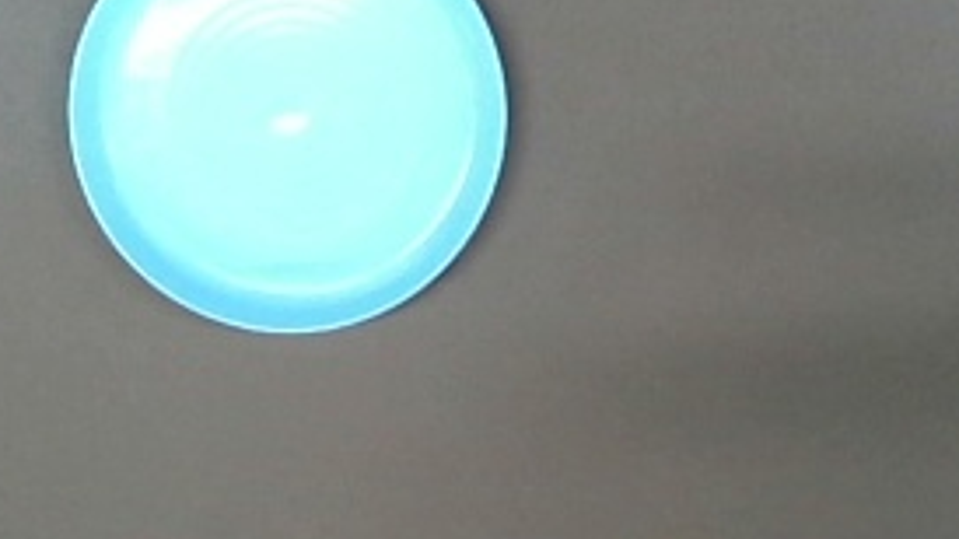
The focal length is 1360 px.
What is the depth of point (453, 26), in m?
0.571
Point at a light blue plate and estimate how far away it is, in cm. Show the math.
Location: (285, 110)
Opposite edges: (68, 113), (509, 113)
Size in pixels = 509 - 68 = 441 px
Real size ≈ 18.8 cm
Distance = focal length · real size / size in pixels = 1360 · 18.8 / 441 = 58.0 cm
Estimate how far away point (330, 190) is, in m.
0.587
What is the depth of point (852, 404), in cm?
59.3
